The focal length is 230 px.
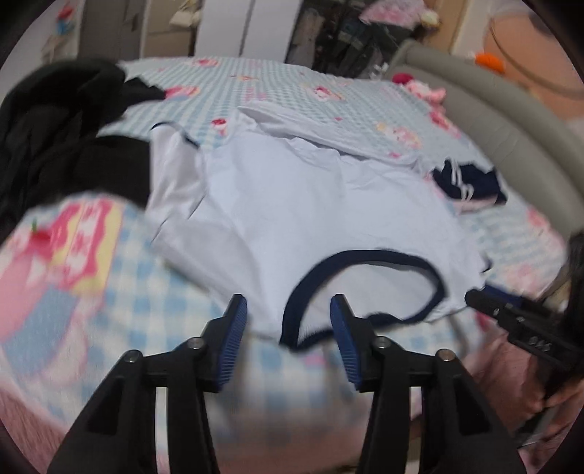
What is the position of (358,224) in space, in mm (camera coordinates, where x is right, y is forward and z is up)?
(75, 224, 18)

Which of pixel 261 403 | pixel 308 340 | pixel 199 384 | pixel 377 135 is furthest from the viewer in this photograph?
pixel 377 135

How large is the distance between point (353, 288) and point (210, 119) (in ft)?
1.20

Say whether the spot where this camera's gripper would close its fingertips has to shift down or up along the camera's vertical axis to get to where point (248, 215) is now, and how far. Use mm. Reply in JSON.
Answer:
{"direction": "up", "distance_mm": 58}

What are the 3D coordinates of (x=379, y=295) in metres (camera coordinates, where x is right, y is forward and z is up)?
(0.083, 0.184, -0.048)

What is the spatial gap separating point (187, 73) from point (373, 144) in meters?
0.71

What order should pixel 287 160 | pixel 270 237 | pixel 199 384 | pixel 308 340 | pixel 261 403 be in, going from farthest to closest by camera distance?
pixel 287 160 → pixel 270 237 → pixel 308 340 → pixel 261 403 → pixel 199 384

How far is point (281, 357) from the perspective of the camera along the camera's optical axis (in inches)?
5.21

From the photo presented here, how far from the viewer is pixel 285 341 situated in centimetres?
13.6

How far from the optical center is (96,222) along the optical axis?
14.7cm

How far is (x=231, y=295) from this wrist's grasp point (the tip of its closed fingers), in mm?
41

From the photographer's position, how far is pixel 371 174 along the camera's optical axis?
0.995 feet

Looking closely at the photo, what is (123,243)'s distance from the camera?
148mm

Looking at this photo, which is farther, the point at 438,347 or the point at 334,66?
the point at 334,66

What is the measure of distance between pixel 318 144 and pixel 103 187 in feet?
0.97

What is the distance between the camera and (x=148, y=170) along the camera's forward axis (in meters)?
0.17

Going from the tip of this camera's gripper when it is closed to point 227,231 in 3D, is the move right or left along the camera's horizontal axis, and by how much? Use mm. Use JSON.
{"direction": "left", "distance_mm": 47}

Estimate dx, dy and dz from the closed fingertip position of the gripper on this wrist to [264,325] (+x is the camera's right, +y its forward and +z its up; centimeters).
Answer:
(-1.5, 1.2, -2.1)

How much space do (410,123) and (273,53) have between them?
1493 millimetres

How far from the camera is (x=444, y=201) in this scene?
33.7 cm

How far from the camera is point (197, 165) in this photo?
8.29 inches

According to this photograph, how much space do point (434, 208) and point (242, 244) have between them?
0.839 feet

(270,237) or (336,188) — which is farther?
(336,188)

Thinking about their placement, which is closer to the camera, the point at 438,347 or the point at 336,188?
the point at 438,347

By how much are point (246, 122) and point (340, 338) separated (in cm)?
29.5

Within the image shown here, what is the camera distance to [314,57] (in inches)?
57.82

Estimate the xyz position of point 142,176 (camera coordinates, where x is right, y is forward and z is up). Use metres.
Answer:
(-0.136, 0.173, 0.061)
